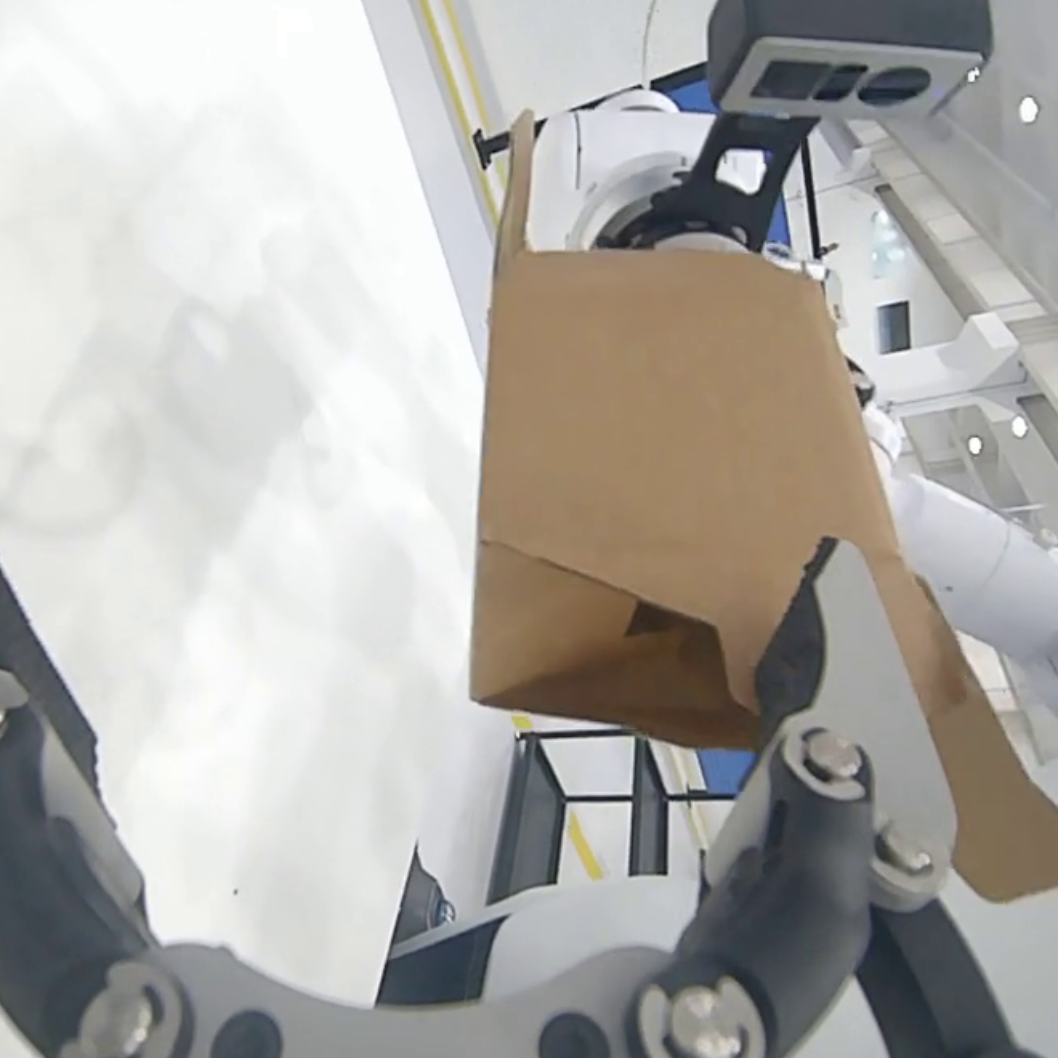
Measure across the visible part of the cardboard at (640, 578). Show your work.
Physical size ≈ 10.0 cm
Endpoints: (472, 662), (873, 464)
Size in the image = √((873 - 472)² + (662 - 464)²) = 447 px
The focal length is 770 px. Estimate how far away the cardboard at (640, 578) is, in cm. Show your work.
Depth = focal length × physical size / size in the image = 770 × 10.0 / 447 = 17.2 cm
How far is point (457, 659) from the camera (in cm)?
64.3
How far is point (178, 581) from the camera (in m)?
0.344
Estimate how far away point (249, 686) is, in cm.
38.3
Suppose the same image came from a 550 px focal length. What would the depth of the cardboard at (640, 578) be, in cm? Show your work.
Depth = focal length × physical size / size in the image = 550 × 10.0 / 447 = 12.3 cm
